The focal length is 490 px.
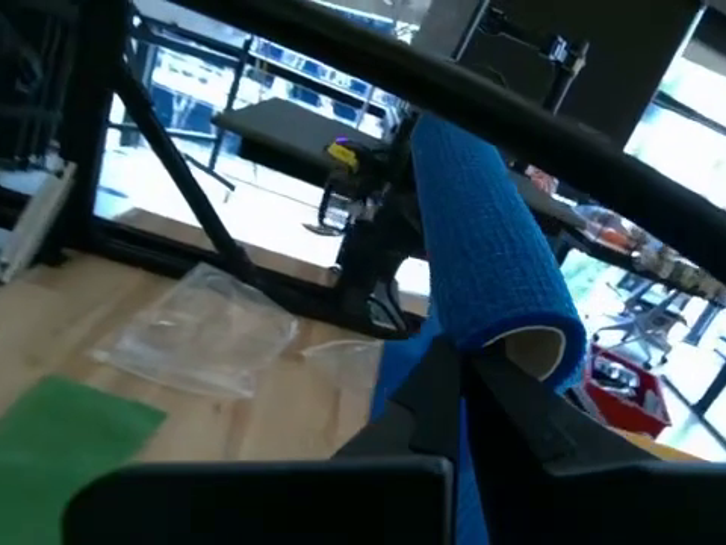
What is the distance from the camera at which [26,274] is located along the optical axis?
563 mm

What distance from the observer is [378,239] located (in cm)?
64.8

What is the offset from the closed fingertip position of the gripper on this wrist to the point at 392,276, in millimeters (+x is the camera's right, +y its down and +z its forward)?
(20, -14, 581)

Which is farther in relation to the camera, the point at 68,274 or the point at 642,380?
the point at 642,380

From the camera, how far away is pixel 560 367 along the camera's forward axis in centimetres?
10.4

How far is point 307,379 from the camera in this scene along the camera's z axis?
55.3 centimetres

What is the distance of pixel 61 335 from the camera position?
0.496m

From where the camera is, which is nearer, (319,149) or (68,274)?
(68,274)

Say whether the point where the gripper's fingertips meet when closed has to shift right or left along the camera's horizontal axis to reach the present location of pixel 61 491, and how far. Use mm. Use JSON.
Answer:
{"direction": "left", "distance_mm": 224}

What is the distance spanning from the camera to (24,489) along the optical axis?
34.1 centimetres

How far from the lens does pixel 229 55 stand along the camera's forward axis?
3.164 metres

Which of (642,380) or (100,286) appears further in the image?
(642,380)

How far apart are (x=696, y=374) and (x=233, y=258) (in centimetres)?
348.3

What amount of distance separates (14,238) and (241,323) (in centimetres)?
25.3

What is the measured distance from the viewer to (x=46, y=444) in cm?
37.9

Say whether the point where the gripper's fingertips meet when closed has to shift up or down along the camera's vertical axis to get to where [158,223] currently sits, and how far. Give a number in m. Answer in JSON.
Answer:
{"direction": "up", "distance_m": 0.092}

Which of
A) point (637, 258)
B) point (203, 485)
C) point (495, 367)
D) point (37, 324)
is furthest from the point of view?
point (637, 258)

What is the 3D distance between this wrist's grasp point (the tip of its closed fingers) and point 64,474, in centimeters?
35.9

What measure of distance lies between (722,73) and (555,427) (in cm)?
418.1

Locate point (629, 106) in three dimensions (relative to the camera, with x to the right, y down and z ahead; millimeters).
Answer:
(1794, -1117, 3092)

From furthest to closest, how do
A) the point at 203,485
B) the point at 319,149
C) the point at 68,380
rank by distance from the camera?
1. the point at 319,149
2. the point at 68,380
3. the point at 203,485

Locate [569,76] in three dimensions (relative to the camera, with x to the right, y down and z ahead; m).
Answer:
(0.562, -0.533, 1.270)

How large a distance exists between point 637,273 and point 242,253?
6.875ft

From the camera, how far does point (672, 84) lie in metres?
3.185

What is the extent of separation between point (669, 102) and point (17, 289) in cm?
389.9

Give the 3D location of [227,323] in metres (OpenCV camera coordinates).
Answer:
(-0.149, 0.057, 0.566)

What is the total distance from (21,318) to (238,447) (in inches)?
9.78
